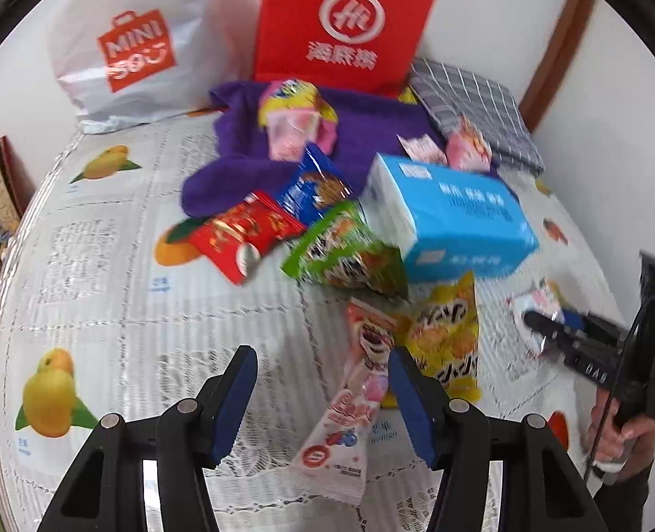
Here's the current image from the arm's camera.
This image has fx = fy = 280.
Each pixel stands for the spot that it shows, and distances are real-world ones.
distance between the spot at pixel (293, 328) and the spot at pixel (257, 261): 56 mm
closer to camera (the spot at pixel (293, 328) vs the spot at pixel (413, 74)): The spot at pixel (293, 328)
the spot at pixel (250, 298) camera range: 177 mm
distance camera to the spot at pixel (257, 261): 195 mm
the spot at pixel (219, 198) depth from viewpoint: 203 mm
the spot at pixel (247, 218) distance from viewpoint: 187 mm
